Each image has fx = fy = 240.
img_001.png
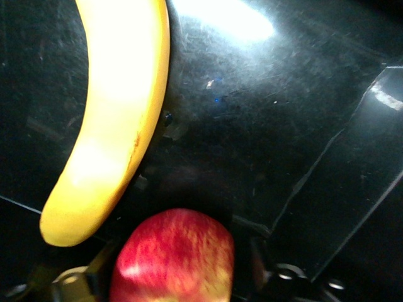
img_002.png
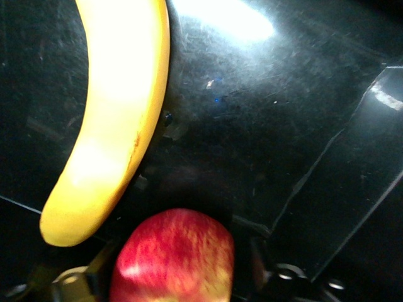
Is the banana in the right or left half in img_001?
left

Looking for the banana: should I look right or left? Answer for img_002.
left

